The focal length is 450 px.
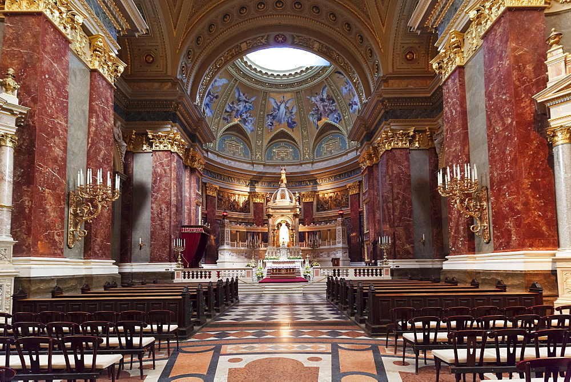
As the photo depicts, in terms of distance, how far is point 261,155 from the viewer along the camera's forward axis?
122 feet

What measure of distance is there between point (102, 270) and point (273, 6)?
1750 cm

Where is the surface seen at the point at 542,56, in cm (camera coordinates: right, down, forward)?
(566, -295, 980)

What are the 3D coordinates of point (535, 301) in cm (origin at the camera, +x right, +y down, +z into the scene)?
(477, 210, 848)

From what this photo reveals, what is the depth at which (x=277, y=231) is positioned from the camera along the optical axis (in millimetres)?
31266

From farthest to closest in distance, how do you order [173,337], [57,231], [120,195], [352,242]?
[352,242] → [120,195] → [57,231] → [173,337]

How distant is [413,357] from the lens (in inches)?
280

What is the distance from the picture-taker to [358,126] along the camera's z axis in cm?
2591

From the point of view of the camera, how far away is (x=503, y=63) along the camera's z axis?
10.1 metres

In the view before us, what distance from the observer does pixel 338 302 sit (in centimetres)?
1471

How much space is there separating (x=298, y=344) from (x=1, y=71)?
27.8 ft

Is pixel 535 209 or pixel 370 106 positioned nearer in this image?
pixel 535 209

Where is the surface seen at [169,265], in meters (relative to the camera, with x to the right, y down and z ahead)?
(-5.21, 3.32, 19.97)

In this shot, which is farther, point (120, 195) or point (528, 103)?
point (120, 195)

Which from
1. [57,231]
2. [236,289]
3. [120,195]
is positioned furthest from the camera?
[120,195]

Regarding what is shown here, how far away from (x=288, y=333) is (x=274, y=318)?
7.75ft

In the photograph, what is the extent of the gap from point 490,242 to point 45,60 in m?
11.2

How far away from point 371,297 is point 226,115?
2702cm

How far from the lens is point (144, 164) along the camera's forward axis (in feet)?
68.2

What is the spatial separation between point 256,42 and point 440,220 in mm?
14571

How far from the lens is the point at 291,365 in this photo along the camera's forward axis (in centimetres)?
664

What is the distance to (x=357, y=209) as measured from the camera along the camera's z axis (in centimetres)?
3161
